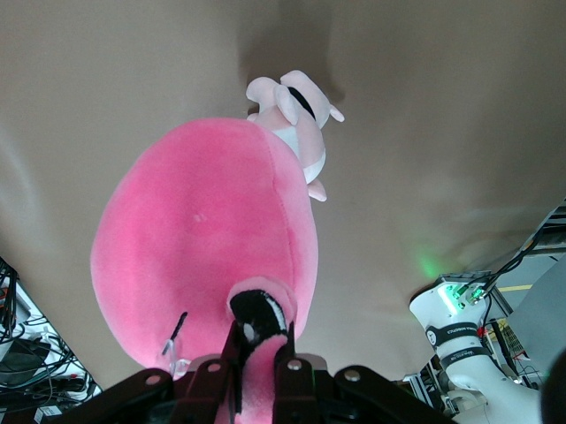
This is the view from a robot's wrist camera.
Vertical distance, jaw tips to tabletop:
40.5 centimeters
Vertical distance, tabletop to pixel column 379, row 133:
0.0 centimeters
